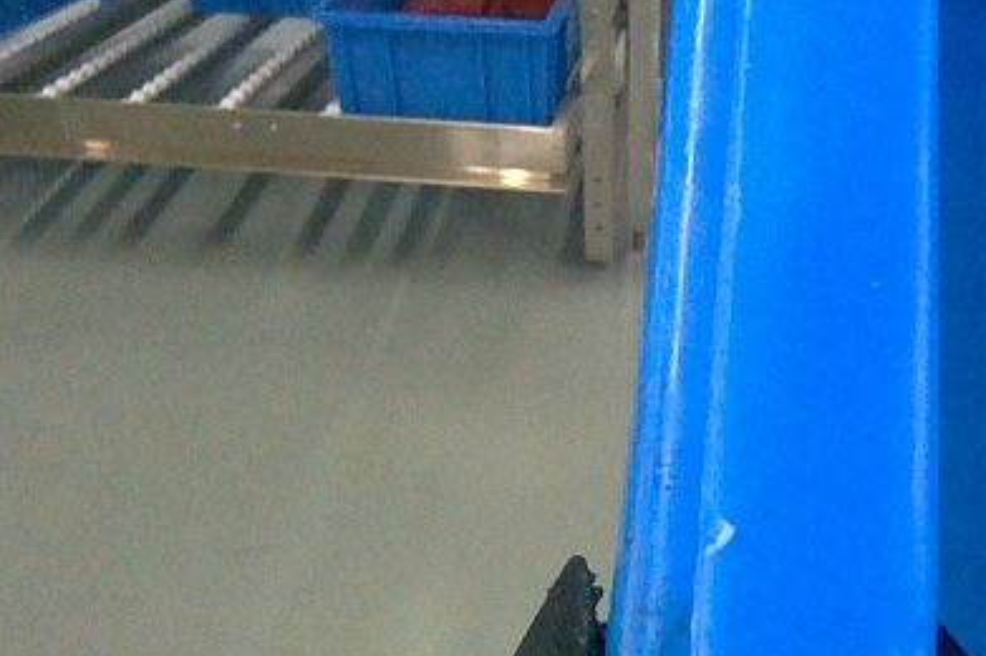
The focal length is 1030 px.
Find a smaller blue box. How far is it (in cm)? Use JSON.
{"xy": [437, 66], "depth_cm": 134.1}
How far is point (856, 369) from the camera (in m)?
0.07
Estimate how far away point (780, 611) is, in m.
0.07
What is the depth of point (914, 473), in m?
0.07
